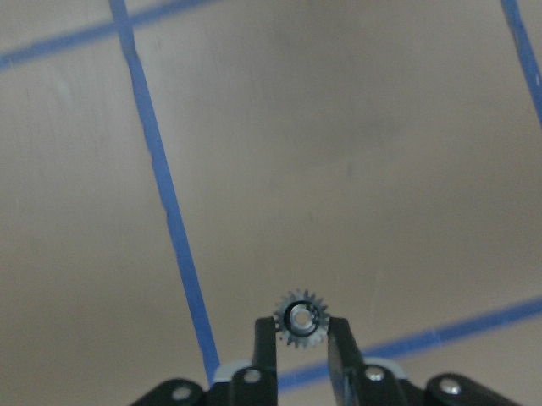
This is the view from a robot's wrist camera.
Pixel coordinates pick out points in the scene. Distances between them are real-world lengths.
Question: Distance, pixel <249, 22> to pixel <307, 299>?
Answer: ~185 millimeters.

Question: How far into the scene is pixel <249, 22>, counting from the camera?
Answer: ~254 millimeters.

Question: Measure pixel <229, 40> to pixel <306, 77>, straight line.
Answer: ~56 millimeters.

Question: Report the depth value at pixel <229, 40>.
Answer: ~254 millimeters.

